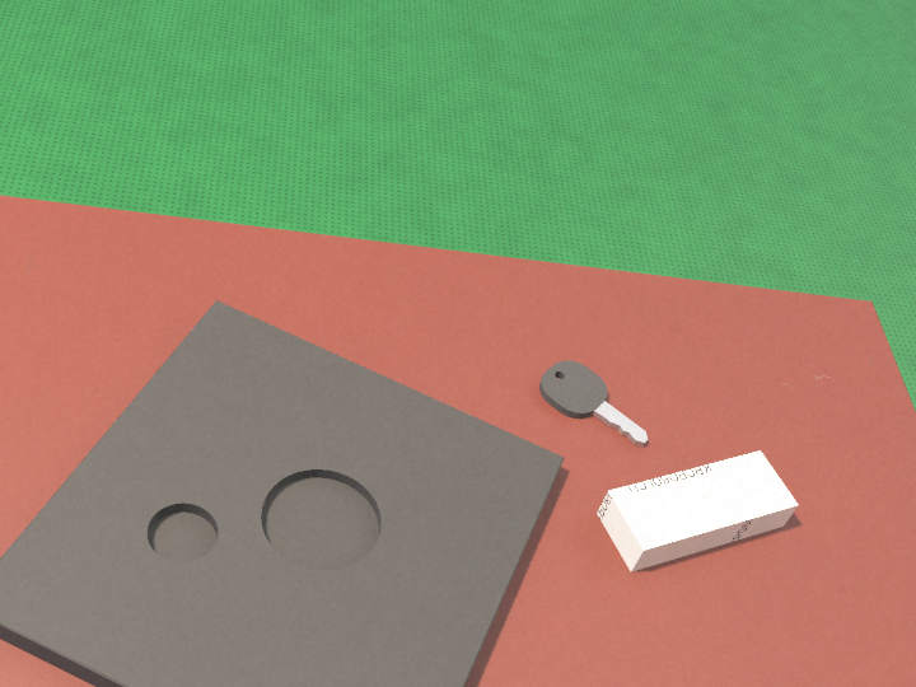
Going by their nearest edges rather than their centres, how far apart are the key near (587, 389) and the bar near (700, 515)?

2.2 cm

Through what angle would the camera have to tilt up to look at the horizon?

46 degrees

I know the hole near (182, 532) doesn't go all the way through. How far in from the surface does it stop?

0.5 cm

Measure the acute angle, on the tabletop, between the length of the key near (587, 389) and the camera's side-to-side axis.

40 degrees

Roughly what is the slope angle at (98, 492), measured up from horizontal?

0 degrees

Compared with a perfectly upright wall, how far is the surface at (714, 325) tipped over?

90 degrees

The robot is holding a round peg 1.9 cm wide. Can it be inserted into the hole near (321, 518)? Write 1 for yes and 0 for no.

1

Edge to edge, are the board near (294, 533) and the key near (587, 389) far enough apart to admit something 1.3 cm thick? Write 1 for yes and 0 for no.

1

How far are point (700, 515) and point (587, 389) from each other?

7.3 cm

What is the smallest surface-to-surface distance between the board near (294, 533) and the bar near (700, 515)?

1.9 cm

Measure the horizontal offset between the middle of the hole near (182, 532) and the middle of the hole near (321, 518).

4.6 cm

